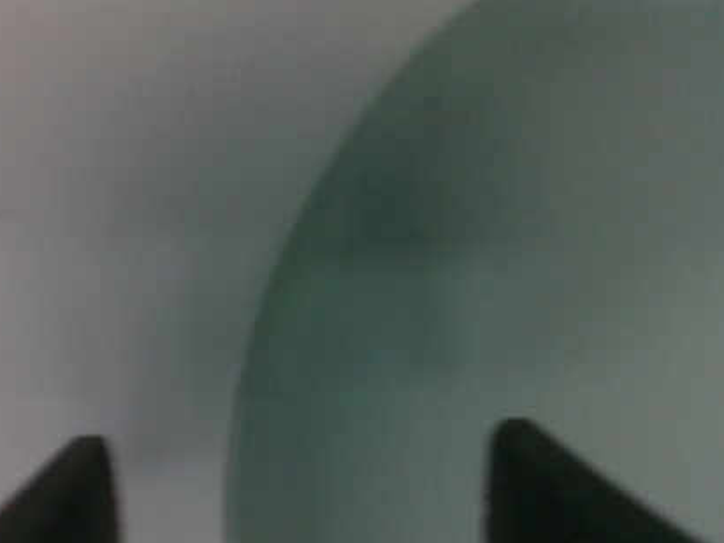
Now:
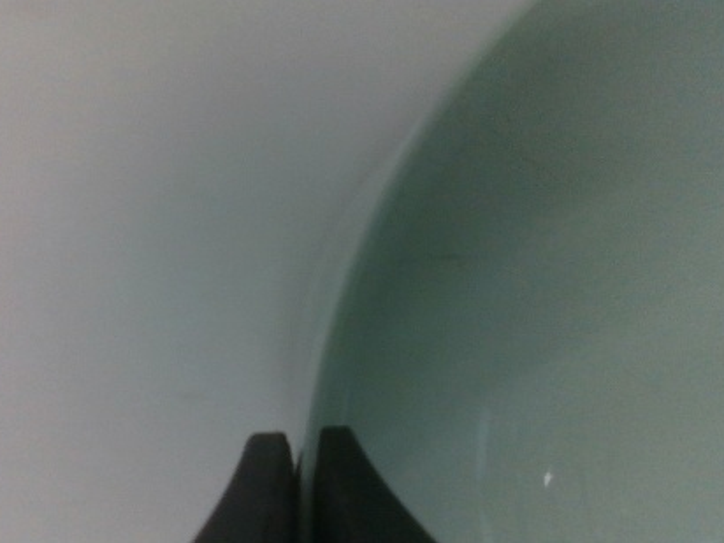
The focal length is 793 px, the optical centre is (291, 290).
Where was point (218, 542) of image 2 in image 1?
on the gripper
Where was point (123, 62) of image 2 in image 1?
out of view
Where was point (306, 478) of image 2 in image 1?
on the gripper
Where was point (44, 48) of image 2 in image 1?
out of view
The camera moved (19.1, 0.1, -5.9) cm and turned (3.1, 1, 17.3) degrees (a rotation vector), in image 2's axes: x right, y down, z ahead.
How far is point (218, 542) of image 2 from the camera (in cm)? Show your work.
Match in image 1: it moves with the camera, so can't triangulate
Depth ≈ 8.5 cm
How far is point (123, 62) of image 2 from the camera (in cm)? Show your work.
Match in image 1: out of view, so can't triangulate
Depth ≈ 24.0 cm
